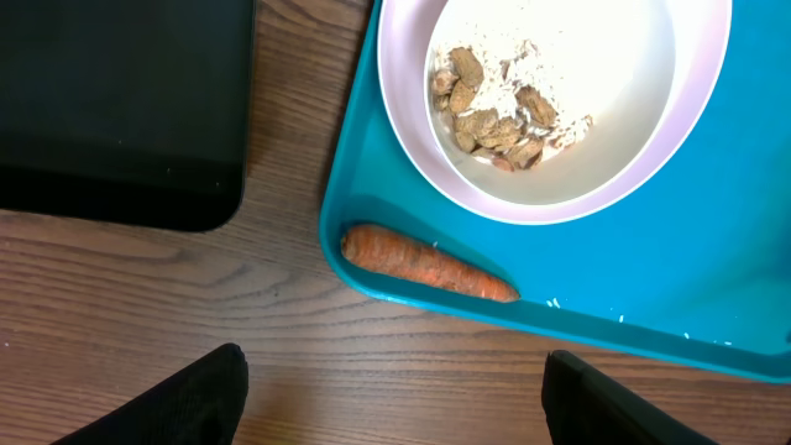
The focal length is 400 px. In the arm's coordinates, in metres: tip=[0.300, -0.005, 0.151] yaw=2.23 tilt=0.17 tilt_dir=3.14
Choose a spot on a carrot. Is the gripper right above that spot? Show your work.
Carrot: at (380, 251)
Spot straight below the gripper: (367, 197)
Gap right in the image: about 0.006 m
Gap up in the image: about -0.025 m
Image right, in the arm's axes = (cos(yaw), sin(yaw)) = (cos(2.23), sin(2.23)) = (-0.612, 0.790)
Image up, in the arm's axes = (-sin(yaw), cos(yaw)) = (-0.790, -0.612)
Move = gap right * image right + gap up * image up = 0.006 * (-0.612, 0.790) + (-0.025) * (-0.790, -0.612) = (0.016, 0.020) m
Target = tip + move = (0.300, -0.005) + (0.016, 0.020) = (0.316, 0.015) m
Distance to move = sqrt(0.016^2 + 0.020^2) = 0.026 m
Lined up (within 0.02 m)? 0.026 >= 0.02, so no
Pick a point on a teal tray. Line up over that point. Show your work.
Teal tray: at (674, 261)
Spot straight below the gripper: (367, 197)
Gap right in the image: about 0.217 m
Gap up in the image: about -0.050 m
Image right, in the arm's axes = (cos(yaw), sin(yaw)) = (cos(2.23), sin(2.23)) = (-0.612, 0.790)
Image up, in the arm's axes = (-sin(yaw), cos(yaw)) = (-0.790, -0.612)
Move = gap right * image right + gap up * image up = 0.217 * (-0.612, 0.790) + (-0.050) * (-0.790, -0.612) = (-0.093, 0.202) m
Target = tip + move = (0.300, -0.005) + (-0.093, 0.202) = (0.207, 0.197) m
Distance to move = sqrt((-0.093)^2 + 0.202^2) = 0.222 m
Lined up to begin with (within 0.02 m)? 0.222 >= 0.02, so no
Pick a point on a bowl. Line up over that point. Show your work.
Bowl: at (696, 20)
Spot straight below the gripper: (367, 197)
Gap right in the image: about 0.176 m
Gap up in the image: about 0.100 m
Image right, in the arm's axes = (cos(yaw), sin(yaw)) = (cos(2.23), sin(2.23)) = (-0.612, 0.790)
Image up, in the arm's axes = (-sin(yaw), cos(yaw)) = (-0.790, -0.612)
Move = gap right * image right + gap up * image up = 0.176 * (-0.612, 0.790) + 0.100 * (-0.790, -0.612) = (-0.187, 0.078) m
Target = tip + move = (0.300, -0.005) + (-0.187, 0.078) = (0.113, 0.073) m
Distance to move = sqrt((-0.187)^2 + 0.078^2) = 0.203 m
Lined up to begin with (within 0.02 m)? 0.203 >= 0.02, so no
